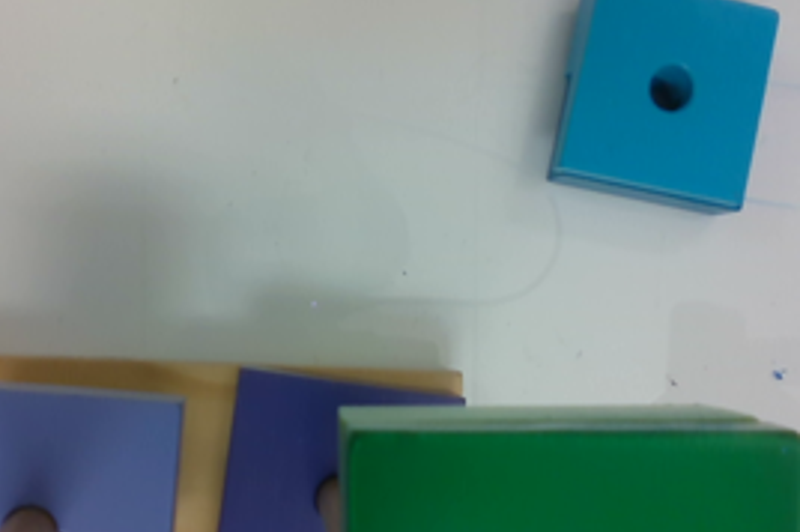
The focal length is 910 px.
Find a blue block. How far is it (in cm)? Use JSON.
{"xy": [670, 64], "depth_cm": 33.0}
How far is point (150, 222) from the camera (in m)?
0.342
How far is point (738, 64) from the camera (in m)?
0.332
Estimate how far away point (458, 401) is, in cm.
31.8
